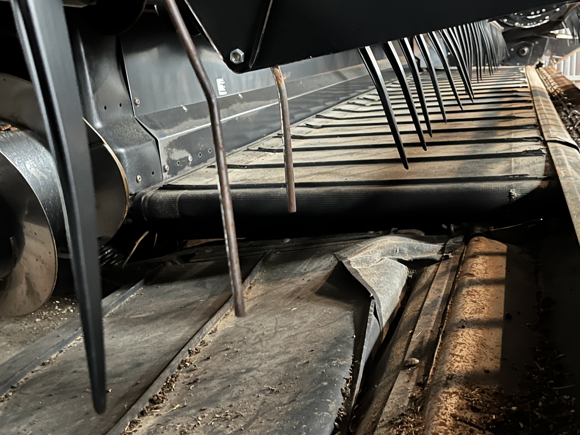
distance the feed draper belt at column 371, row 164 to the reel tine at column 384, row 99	0.65 m
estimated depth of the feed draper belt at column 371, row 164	1.85 m
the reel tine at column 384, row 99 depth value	1.20 m
